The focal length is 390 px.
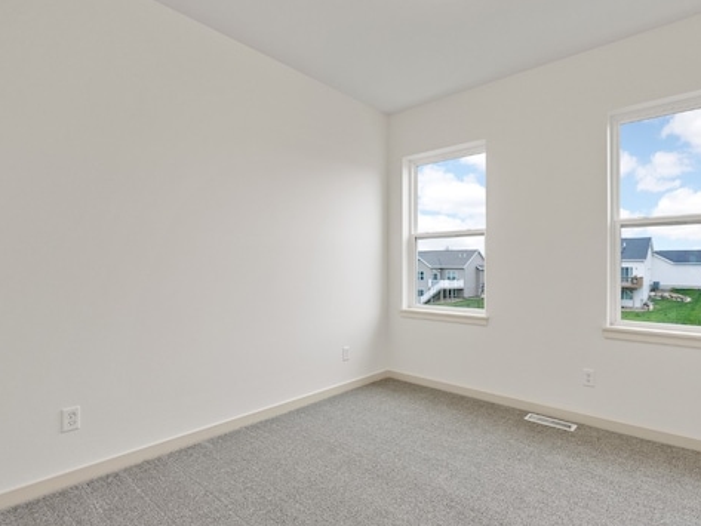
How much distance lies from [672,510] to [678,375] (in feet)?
3.07

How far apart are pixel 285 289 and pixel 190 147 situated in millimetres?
1180

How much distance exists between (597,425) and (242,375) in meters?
2.50

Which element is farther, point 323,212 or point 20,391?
point 323,212

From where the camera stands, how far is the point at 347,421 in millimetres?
2847

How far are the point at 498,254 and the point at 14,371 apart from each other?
309 centimetres

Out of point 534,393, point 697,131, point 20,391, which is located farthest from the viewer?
point 534,393

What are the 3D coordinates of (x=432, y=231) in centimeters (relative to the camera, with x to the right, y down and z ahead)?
(81, -30, 378)

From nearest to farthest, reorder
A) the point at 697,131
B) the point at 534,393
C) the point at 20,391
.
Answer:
the point at 20,391 → the point at 697,131 → the point at 534,393

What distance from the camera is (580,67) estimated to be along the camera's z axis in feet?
8.88

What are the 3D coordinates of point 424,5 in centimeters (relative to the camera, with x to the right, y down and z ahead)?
(45, -151, 230)

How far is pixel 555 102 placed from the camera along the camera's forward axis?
9.27 feet

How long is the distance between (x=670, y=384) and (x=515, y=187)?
169cm

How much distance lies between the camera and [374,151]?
383cm

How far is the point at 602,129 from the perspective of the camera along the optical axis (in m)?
2.61

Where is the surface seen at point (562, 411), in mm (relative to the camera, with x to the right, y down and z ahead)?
(1566, 1089, 2783)

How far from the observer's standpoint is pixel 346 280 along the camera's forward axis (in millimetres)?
3546

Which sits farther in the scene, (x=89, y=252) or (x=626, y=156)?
(x=626, y=156)

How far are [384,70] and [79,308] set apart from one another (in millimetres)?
2584

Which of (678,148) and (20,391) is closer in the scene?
(20,391)

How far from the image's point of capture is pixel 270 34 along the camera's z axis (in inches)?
106

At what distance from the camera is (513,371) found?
305 centimetres

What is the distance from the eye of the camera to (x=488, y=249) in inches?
126
